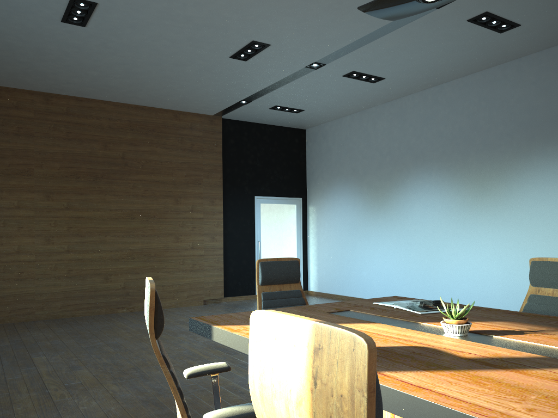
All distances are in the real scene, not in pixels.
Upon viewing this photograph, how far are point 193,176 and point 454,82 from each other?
192 inches

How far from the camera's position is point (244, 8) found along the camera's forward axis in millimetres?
5112

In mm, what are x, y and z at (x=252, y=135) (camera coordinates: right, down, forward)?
(-553, -1999, 10094)

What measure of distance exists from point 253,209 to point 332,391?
365 inches

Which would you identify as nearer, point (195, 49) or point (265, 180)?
point (195, 49)

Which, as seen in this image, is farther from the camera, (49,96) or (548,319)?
(49,96)

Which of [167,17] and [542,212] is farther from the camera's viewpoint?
[542,212]

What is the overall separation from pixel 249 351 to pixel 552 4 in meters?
5.64

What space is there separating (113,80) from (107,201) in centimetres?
212

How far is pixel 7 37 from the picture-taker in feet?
18.9

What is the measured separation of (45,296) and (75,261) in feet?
2.35

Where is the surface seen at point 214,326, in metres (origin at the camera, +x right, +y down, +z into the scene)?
(-0.36, 0.53, 2.67)

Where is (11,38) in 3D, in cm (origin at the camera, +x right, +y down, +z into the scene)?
(-321, -231, 578)

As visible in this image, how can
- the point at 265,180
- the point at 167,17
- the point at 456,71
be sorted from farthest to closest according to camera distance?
the point at 265,180, the point at 456,71, the point at 167,17

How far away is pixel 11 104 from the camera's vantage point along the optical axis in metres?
7.63

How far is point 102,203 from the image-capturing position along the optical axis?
8.35 metres

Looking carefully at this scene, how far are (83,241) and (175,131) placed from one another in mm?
2622

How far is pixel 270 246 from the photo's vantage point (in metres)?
10.3

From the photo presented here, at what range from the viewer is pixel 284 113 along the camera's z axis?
943cm

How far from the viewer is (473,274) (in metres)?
7.25

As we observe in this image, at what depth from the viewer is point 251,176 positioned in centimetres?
1007

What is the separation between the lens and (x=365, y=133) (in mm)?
9216

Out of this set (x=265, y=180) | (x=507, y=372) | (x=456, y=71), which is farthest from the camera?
(x=265, y=180)
